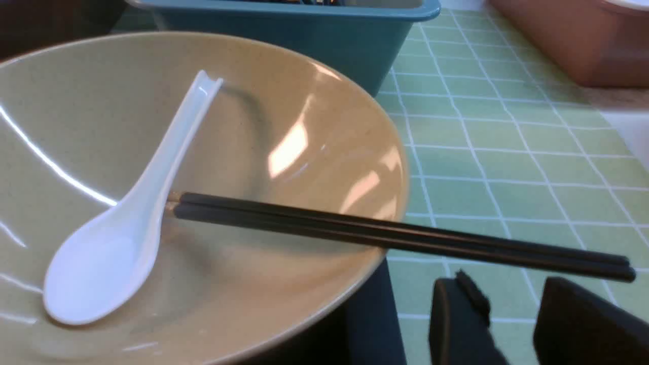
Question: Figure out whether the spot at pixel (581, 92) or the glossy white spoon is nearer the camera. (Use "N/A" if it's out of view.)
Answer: glossy white spoon

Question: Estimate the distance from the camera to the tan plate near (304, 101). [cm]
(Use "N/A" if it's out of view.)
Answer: 27.1

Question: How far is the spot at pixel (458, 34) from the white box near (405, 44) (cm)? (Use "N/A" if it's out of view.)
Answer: N/A

